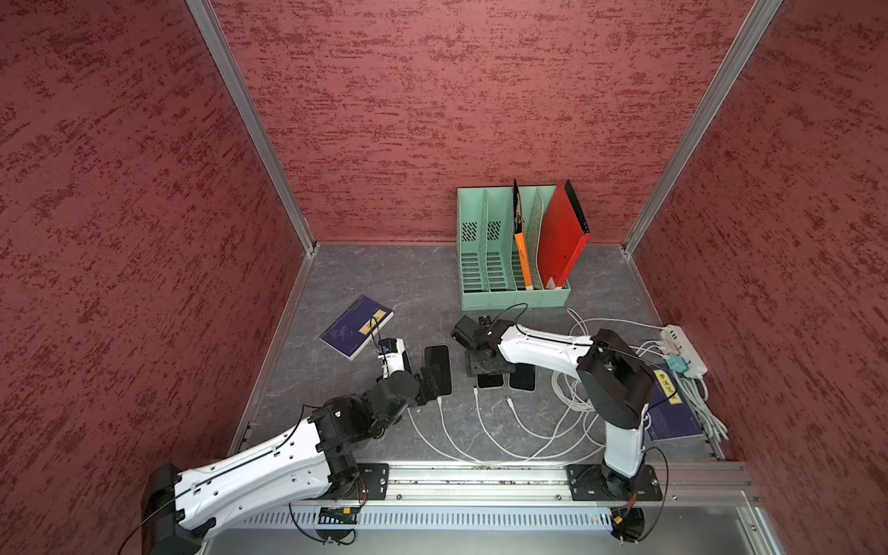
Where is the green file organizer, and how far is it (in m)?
(490, 271), 1.154 m
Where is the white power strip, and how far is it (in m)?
(696, 368), 0.900 m
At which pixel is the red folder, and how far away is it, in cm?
(560, 232), 99.7 cm
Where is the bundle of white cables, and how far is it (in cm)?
(653, 353), 92.4 cm
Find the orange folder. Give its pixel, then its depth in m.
(517, 211), 0.900 m
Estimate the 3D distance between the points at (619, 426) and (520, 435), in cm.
36.0
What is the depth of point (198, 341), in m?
0.73
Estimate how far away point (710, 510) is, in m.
0.77
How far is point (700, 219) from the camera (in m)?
0.93
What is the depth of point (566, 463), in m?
0.79
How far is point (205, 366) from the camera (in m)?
0.75
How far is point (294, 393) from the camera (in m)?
0.89
